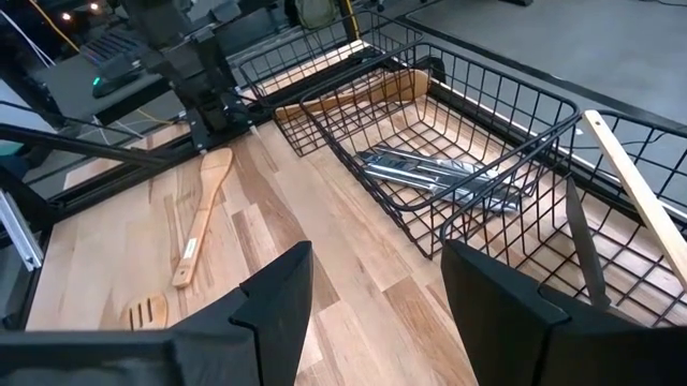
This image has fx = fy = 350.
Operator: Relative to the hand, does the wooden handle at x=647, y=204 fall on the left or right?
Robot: right
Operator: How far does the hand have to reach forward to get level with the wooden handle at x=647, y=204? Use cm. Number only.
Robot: 15.4
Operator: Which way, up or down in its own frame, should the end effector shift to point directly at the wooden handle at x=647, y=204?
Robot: down
